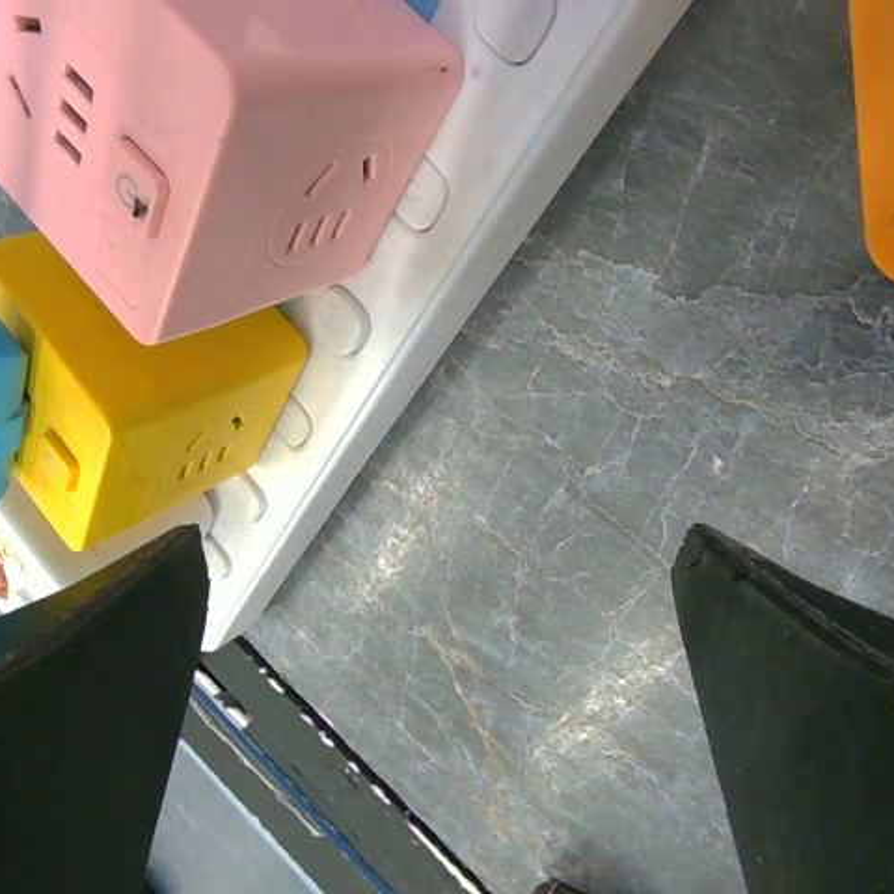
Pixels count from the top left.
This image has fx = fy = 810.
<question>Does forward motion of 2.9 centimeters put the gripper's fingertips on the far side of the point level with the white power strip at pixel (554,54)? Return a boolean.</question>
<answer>false</answer>
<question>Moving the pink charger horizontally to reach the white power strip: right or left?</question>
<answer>right</answer>
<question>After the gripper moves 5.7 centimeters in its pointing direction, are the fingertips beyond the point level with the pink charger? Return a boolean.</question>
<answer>true</answer>
